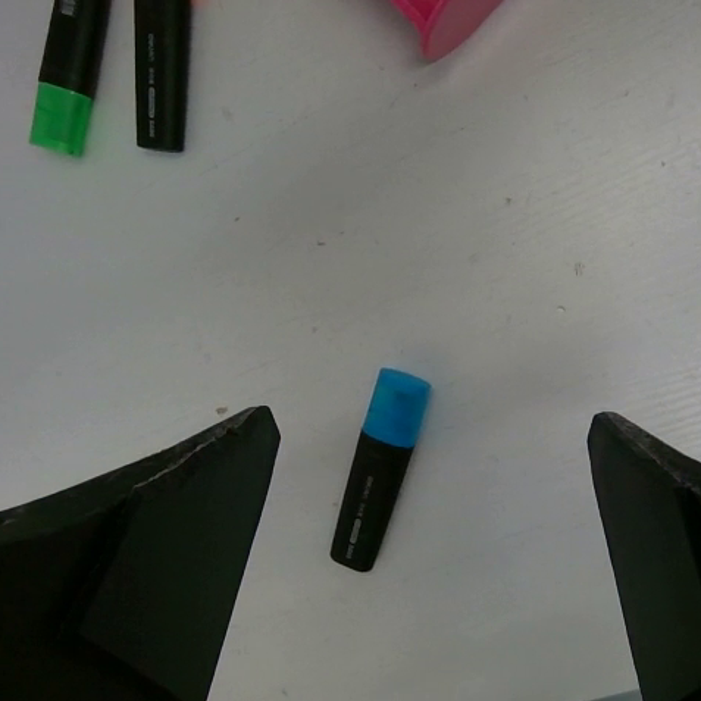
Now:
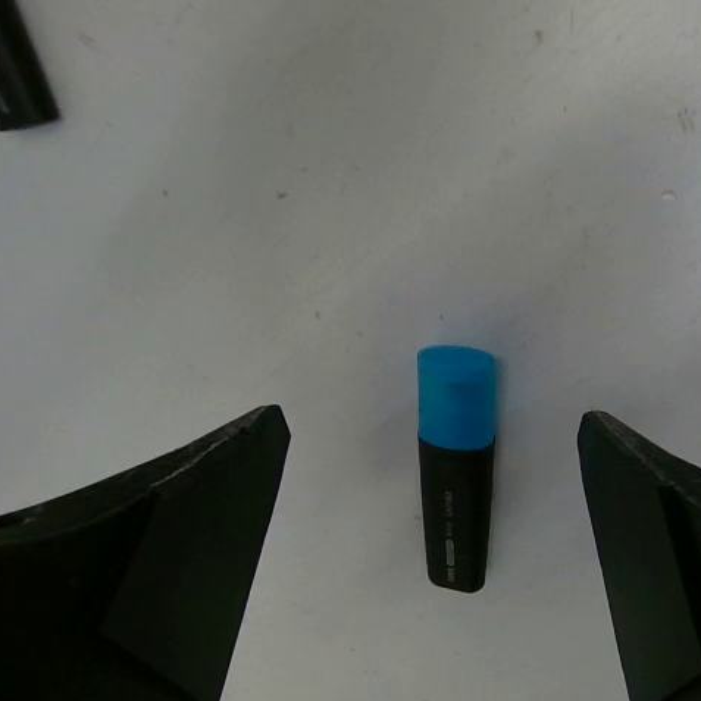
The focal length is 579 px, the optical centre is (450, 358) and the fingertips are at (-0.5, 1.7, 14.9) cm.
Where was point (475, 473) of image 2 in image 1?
[394, 467]
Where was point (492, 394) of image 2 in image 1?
[422, 410]
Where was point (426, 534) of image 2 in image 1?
[341, 513]
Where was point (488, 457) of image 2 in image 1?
[406, 457]
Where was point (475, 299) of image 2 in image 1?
[428, 343]
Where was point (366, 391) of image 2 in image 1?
[330, 393]
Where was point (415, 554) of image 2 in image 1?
[323, 535]
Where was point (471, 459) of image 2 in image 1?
[394, 454]
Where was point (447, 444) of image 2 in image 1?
[382, 438]
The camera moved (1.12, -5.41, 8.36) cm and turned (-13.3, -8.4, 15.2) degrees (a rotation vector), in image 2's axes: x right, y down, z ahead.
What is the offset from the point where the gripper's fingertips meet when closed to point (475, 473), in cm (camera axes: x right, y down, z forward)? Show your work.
Match in image 1: (394, 467)
Lens distortion: small
Corrected for the turn = (394, 467) rotated by (13.3, 8.4, -15.2) degrees = (491, 332)
Shift in y = 332 - 473 = -141 px
Pixels from centre = 332 - 358 = -26 px
Depth = (focal length * move down - pixels from centre * move ahead) / shift = (579 * (-5.41) - (-26) * 8.36) / (-141) = (-3132.39 - (-217.36)) / (-141) = -2915.03 / (-141) = 20.7 cm
Right of the camera = (x - centre x) * depth / focal length = (475 - 450) * 20.7 / 579 = 0.9 cm
Down from the camera = (y - centre y) * depth / focal length = (473 - 358) * 20.7 / 579 = 4.1 cm
From the fingertips = (right, down, depth) - fingertips = (0.9, 4.1, 20.7) - (-0.5, 1.7, 14.9) = (1.4, 2.4, 5.8) cm
If I closed now, would that point be between the fingertips? no
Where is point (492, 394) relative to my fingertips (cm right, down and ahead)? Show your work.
Match in image 1: (422, 410)
Lens distortion: small
Corrected for the turn = (422, 410) rotated by (13.3, 8.4, -15.2) degrees = (503, 270)
Shift in y = 270 - 394 = -124 px
Pixels from centre = 270 - 358 = -88 px
Depth = (focal length * move down - pixels from centre * move ahead) / shift = (579 * (-5.41) - (-88) * 8.36) / (-124) = (-3132.39 - (-735.68)) / (-124) = -2396.71 / (-124) = 19.3 cm
Right of the camera = (x - centre x) * depth / focal length = (492 - 450) * 19.3 / 579 = 1.4 cm
Down from the camera = (y - centre y) * depth / focal length = (394 - 358) * 19.3 / 579 = 1.2 cm
From the fingertips = (right, down, depth) - fingertips = (1.4, 1.2, 19.3) - (-0.5, 1.7, 14.9) = (1.9, -0.5, 4.4) cm
If I closed now, would that point be between the fingertips? no
